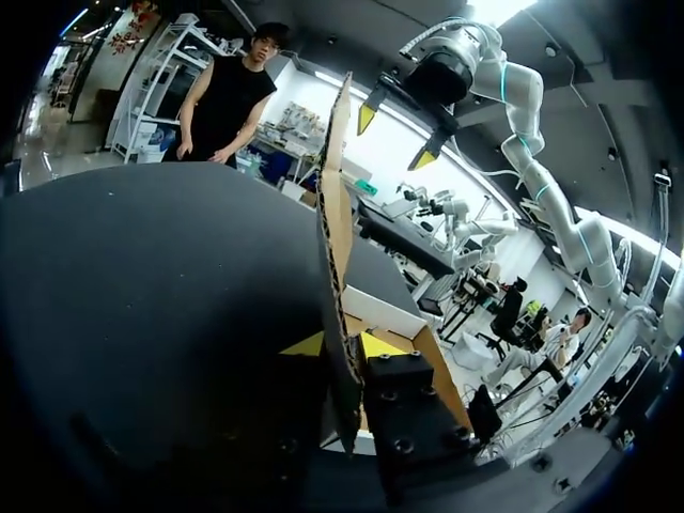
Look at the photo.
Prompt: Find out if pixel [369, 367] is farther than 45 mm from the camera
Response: Yes.

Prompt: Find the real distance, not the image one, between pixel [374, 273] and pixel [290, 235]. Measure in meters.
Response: 0.202 m.

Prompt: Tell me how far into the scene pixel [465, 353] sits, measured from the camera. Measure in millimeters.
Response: 1830 mm.

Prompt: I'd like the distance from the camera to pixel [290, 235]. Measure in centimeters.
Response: 43.0 cm.

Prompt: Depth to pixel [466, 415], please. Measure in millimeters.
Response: 162 mm.

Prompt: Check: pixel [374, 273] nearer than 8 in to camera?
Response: No.

